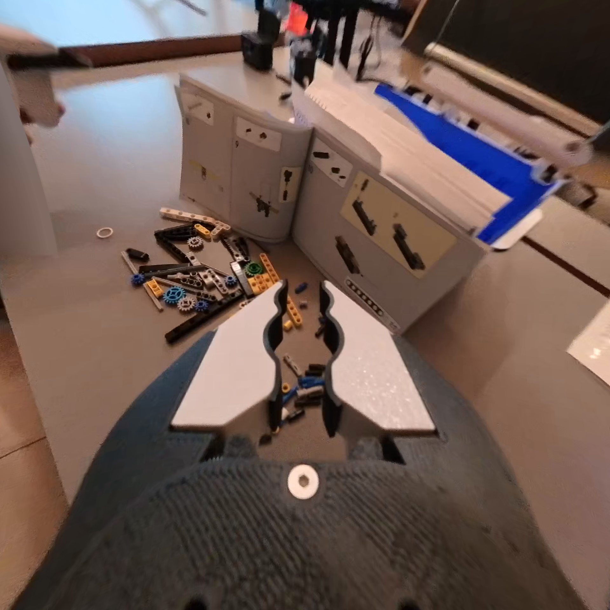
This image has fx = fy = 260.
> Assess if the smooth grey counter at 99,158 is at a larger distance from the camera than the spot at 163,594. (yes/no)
Yes.
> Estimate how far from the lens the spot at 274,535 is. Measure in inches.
Approx. 1.7 in.
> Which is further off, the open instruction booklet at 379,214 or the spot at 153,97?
The spot at 153,97.
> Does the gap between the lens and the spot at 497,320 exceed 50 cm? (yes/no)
No.
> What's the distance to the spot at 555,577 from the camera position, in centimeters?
Approx. 4.2 cm.
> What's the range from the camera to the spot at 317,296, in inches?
Approx. 11.6 in.
